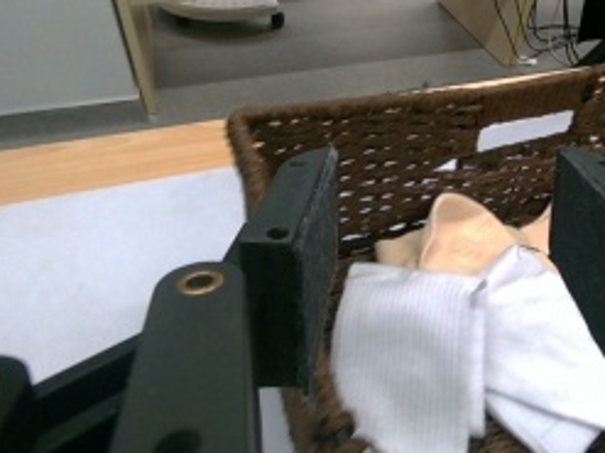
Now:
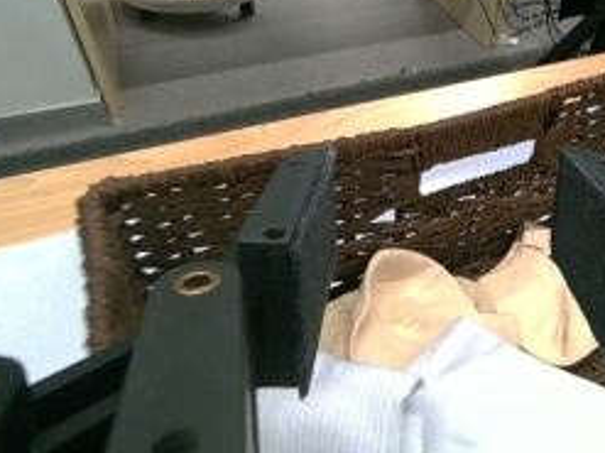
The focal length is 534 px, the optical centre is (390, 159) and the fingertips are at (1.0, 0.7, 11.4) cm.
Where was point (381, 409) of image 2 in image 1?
[453, 299]
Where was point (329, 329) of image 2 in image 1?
[398, 254]
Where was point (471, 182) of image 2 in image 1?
[518, 144]
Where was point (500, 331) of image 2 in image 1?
[543, 261]
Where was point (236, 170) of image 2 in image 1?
[342, 108]
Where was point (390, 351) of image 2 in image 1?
[454, 269]
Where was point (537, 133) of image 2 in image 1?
[576, 105]
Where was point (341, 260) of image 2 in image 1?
[408, 203]
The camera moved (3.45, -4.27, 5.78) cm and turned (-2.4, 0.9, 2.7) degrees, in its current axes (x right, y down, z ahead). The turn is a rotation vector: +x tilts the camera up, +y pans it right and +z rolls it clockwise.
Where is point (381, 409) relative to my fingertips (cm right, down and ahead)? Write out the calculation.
Match in image 1: (453, 299)
Lens distortion: small
Corrected for the turn = (453, 299) rotated by (2.4, -0.9, -2.7) degrees = (450, 272)
Shift in y = 272 - 409 = -137 px
Pixels from centre = 272 - 159 = 113 px
Depth = (focal length * move down - pixels from centre * move ahead) / shift = (534 * (-4.27) - 113 * 5.78) / (-137) = (-2280.18 - 653.14) / (-137) = -2933.32 / (-137) = 21.4 cm
Right of the camera = (x - centre x) * depth / focal length = (381 - 390) * 21.4 / 534 = -0.4 cm
Down from the camera = (y - centre y) * depth / focal length = (409 - 159) * 21.4 / 534 = 10.0 cm
Offset = (right, down, depth) - fingertips = (-0.4, 10.0, 21.4) - (1.0, 0.7, 11.4) = (-1.4, 9.3, 10.0) cm
Between the fingers? no
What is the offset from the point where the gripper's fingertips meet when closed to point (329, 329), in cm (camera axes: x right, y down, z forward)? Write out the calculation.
Match in image 1: (398, 254)
Lens distortion: small
Corrected for the turn = (398, 254) rotated by (2.4, -0.9, -2.7) degrees = (393, 231)
Shift in y = 231 - 329 = -98 px
Pixels from centre = 231 - 159 = 72 px
Depth = (focal length * move down - pixels from centre * move ahead) / shift = (534 * (-4.27) - 72 * 5.78) / (-98) = (-2280.18 - 416.16) / (-98) = -2696.34 / (-98) = 27.5 cm
Right of the camera = (x - centre x) * depth / focal length = (329 - 390) * 27.5 / 534 = -3.1 cm
Down from the camera = (y - centre y) * depth / focal length = (329 - 159) * 27.5 / 534 = 8.8 cm
Offset = (right, down, depth) - fingertips = (-3.1, 8.8, 27.5) - (1.0, 0.7, 11.4) = (-4.1, 8.1, 16.1) cm
Between the fingers? no
